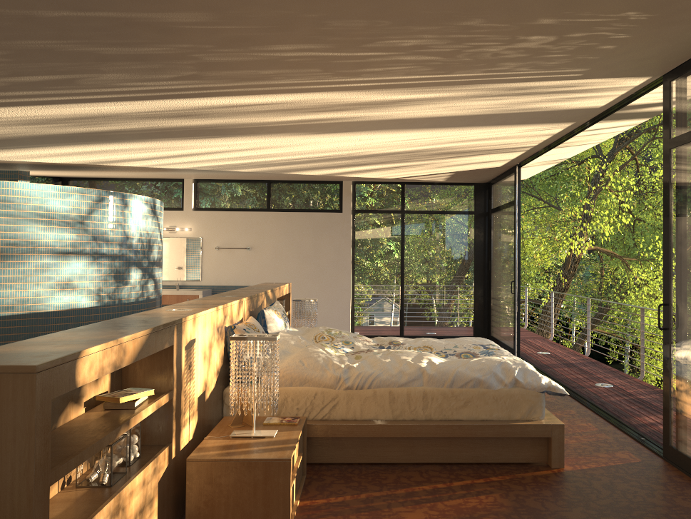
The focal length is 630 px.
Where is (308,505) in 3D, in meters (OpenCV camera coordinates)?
(-0.19, 1.26, 3.28)

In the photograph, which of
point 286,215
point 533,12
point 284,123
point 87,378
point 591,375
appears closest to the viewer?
point 87,378

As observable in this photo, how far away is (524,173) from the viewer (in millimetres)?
9335

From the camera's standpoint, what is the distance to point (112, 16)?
81.4 inches

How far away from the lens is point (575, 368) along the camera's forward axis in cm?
727

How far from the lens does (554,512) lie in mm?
3143

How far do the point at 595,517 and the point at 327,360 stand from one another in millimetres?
1801

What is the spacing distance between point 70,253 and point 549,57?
326 centimetres

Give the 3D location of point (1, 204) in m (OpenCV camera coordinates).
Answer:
(-2.13, -0.34, 4.07)

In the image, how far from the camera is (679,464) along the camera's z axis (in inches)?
148

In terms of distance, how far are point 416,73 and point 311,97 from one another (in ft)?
1.91

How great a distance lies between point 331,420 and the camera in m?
3.92

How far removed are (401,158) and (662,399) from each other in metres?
3.28

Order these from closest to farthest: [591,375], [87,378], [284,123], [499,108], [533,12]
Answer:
1. [87,378]
2. [533,12]
3. [284,123]
4. [499,108]
5. [591,375]

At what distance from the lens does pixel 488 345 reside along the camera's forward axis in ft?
16.0

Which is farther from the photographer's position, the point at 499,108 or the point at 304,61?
the point at 499,108

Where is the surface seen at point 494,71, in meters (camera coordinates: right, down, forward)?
(0.80, -1.01, 3.33)

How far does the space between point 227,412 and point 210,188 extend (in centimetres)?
653

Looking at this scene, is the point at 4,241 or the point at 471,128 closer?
the point at 4,241

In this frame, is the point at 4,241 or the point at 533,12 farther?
the point at 4,241

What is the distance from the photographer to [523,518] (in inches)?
121

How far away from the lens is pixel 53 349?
2057 millimetres

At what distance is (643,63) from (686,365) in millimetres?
1813
